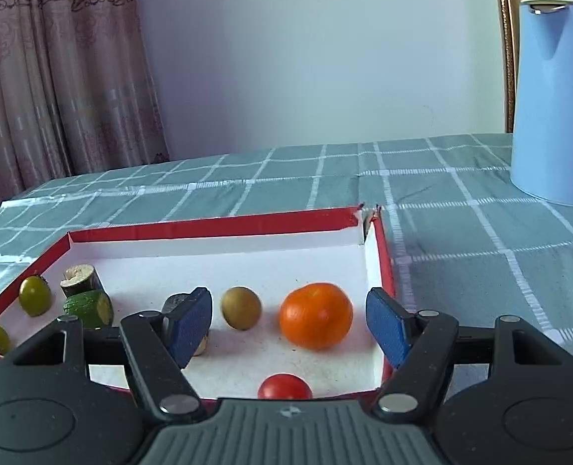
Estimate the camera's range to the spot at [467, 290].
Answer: approx. 24.9 centimeters
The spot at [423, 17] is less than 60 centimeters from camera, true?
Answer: no
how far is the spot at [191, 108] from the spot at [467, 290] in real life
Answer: approx. 126.3 centimeters
